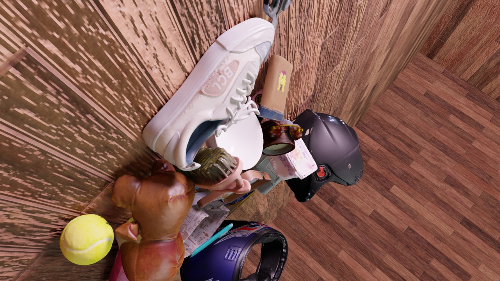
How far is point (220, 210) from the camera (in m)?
0.739
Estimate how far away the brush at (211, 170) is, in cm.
53.7
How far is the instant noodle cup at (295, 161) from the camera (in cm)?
88.5
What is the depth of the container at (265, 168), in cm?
99.3
